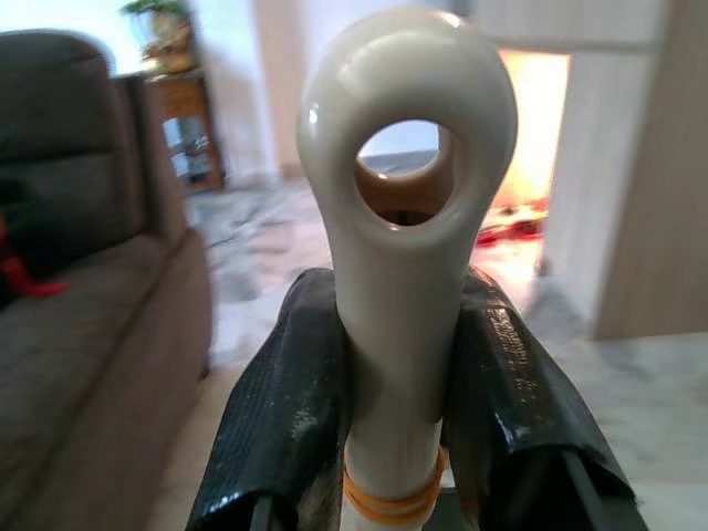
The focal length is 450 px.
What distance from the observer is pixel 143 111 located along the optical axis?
1033 mm

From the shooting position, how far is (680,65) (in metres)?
0.984

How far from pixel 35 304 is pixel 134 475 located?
37.6 centimetres

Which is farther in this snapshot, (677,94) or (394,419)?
(677,94)

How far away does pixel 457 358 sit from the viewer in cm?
7.5

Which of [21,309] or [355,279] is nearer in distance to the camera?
[355,279]

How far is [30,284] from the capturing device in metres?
0.843

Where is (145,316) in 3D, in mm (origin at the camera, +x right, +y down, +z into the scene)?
(-425, 104, 903)

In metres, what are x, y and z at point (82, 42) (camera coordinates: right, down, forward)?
(-0.563, -0.457, 0.921)

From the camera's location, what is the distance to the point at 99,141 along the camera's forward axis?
0.912m

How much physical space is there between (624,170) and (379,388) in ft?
4.369

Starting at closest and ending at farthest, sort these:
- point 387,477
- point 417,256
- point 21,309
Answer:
point 417,256 → point 387,477 → point 21,309

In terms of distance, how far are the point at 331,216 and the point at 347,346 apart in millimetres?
22

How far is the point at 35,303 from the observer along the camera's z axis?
0.844 meters

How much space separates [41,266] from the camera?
87.8 centimetres

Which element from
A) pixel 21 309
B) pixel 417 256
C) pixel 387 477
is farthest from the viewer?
pixel 21 309

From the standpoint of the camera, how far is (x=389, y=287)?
0.064 meters

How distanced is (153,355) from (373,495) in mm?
935

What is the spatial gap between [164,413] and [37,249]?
16.28 inches

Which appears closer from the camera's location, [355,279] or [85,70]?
[355,279]

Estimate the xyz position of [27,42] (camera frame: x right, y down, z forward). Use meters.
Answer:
(-0.638, -0.431, 0.873)

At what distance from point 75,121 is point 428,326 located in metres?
1.039

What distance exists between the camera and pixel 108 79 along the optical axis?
0.938 metres
